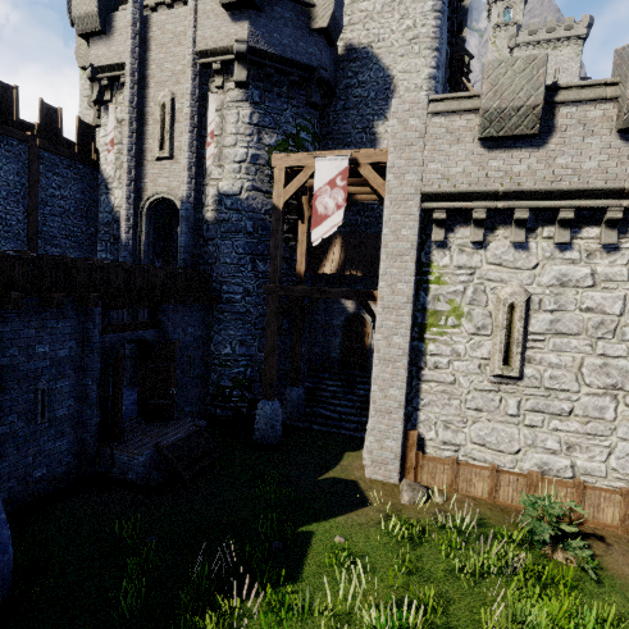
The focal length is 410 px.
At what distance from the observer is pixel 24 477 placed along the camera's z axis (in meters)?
9.20

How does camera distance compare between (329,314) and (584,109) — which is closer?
(584,109)

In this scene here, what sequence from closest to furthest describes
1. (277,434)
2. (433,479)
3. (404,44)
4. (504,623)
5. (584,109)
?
(504,623) < (584,109) < (433,479) < (277,434) < (404,44)

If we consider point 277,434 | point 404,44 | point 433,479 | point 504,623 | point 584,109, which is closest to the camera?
point 504,623

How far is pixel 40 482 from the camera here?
9599mm

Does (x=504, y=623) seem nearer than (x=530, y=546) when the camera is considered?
Yes

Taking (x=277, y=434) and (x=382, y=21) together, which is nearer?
(x=277, y=434)

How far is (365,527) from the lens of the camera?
375 inches

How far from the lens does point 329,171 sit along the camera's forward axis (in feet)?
42.5

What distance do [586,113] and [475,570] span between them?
10.7m

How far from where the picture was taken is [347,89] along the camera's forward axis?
60.4ft

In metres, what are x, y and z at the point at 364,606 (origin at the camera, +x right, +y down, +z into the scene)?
(0.83, 4.93, 6.94)

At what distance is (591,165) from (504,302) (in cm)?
378

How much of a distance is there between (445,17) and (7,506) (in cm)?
2309

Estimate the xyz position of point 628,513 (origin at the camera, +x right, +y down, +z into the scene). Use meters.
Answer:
(7.73, 4.91, 10.47)

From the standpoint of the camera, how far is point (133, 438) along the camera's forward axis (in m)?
11.5

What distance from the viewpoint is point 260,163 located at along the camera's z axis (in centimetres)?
1614

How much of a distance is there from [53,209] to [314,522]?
1616 cm

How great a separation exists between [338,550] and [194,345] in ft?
31.3

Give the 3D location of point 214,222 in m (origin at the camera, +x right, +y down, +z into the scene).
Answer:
(-4.00, -3.66, 16.16)

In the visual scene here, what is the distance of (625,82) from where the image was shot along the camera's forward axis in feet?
31.6

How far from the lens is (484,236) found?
449 inches

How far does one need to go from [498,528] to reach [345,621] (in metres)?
5.12
